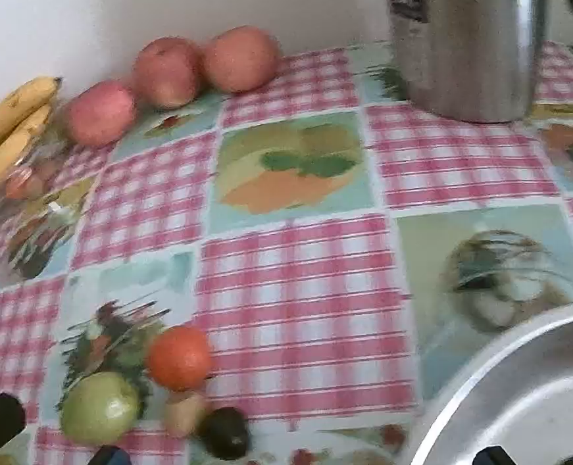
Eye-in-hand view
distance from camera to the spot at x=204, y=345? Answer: 19.8 cm
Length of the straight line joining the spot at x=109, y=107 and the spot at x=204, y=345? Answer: 29.5 cm
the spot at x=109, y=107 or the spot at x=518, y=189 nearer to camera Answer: the spot at x=518, y=189
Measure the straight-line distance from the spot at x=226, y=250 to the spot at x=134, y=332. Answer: 8.0 cm
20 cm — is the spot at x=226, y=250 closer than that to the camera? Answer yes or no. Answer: no
